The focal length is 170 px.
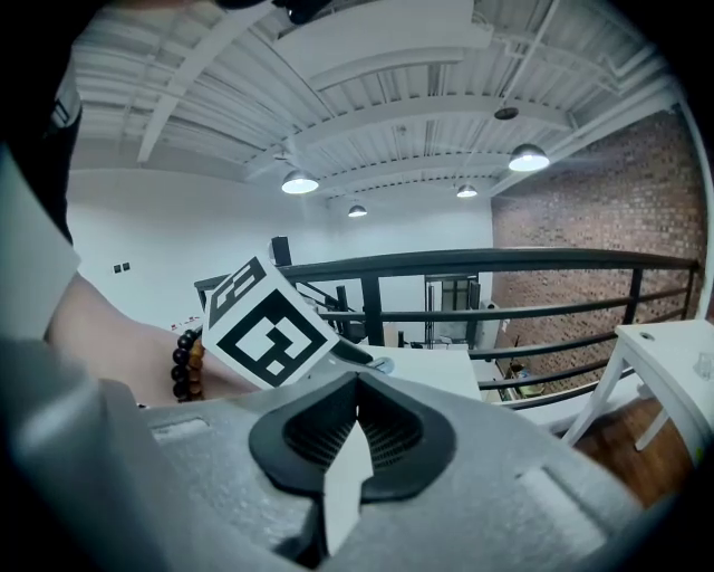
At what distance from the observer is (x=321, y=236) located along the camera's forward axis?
5.51 meters

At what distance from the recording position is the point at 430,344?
6132 mm

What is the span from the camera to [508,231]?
3.73 metres

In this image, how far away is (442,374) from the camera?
31.7cm

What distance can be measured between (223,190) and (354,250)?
4.44 m

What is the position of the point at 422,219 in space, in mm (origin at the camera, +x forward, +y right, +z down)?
(5185, 2130, -2235)

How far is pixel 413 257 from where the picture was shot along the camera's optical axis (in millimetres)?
533

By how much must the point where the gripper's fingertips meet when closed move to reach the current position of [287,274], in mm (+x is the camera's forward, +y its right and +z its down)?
(595, -298, -109)

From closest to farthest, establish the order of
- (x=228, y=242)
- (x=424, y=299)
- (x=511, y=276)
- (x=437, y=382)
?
(x=437, y=382) → (x=228, y=242) → (x=511, y=276) → (x=424, y=299)

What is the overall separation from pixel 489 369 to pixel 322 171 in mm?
7086

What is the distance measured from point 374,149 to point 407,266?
361.3cm

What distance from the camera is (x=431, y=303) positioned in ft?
19.34

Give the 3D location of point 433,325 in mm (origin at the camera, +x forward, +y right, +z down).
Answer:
(6069, 2884, 1469)

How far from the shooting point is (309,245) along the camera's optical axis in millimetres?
4927

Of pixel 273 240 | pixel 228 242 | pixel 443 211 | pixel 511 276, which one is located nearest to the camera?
pixel 273 240

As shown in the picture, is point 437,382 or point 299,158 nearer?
point 437,382

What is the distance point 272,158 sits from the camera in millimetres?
2325

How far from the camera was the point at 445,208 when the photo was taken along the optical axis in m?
4.87

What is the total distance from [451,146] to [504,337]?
17.333 ft

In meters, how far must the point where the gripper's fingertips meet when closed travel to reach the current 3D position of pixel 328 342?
0.02

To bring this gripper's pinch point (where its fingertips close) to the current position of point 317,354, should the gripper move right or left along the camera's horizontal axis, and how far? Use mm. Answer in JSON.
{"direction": "left", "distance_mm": 21}

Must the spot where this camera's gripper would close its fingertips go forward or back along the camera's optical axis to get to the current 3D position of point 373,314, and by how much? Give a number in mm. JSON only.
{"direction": "forward", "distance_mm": 544}

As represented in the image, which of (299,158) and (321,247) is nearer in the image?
(299,158)

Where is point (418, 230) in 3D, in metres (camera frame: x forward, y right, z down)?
(5.318, 2.039, -1.884)

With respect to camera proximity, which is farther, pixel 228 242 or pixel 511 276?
pixel 511 276

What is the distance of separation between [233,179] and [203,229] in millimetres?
1140

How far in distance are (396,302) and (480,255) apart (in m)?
5.97
